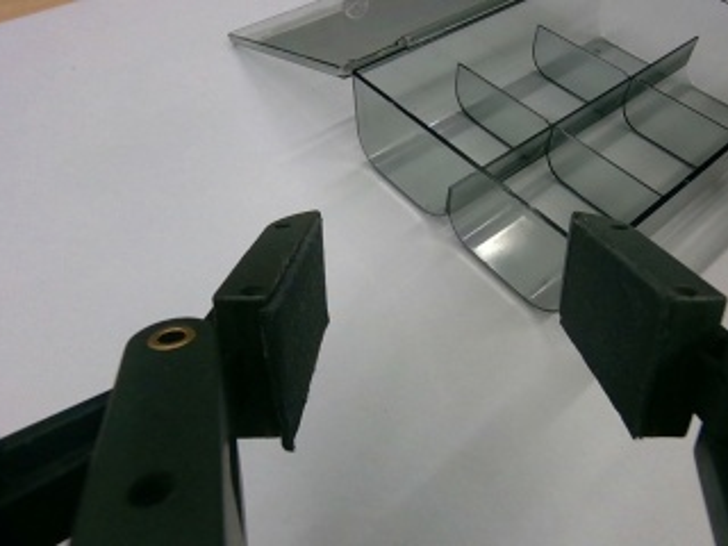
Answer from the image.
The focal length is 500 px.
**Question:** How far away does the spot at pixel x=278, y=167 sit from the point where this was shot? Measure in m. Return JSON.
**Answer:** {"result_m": 0.24}

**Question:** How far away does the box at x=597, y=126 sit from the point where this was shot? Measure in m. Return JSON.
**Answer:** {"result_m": 0.24}

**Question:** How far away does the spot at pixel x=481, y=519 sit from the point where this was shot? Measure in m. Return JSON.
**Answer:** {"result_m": 0.14}

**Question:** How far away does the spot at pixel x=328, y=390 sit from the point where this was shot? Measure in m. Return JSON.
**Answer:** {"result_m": 0.17}

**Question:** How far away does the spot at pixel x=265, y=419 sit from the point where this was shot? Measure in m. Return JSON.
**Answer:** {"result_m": 0.08}

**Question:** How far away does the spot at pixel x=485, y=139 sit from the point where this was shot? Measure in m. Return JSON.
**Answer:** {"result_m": 0.24}

